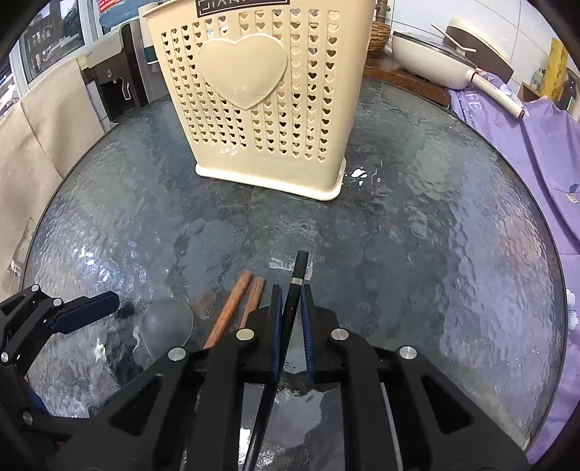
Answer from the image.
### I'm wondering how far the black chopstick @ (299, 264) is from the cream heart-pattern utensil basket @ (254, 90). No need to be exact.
Approx. 109 mm

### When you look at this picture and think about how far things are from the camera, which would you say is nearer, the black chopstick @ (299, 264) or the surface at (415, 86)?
The black chopstick @ (299, 264)

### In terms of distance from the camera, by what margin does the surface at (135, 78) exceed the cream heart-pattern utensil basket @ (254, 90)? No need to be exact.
Approx. 370 mm

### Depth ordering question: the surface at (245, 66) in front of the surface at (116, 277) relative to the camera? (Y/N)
Y

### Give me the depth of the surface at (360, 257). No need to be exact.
Approx. 146 mm

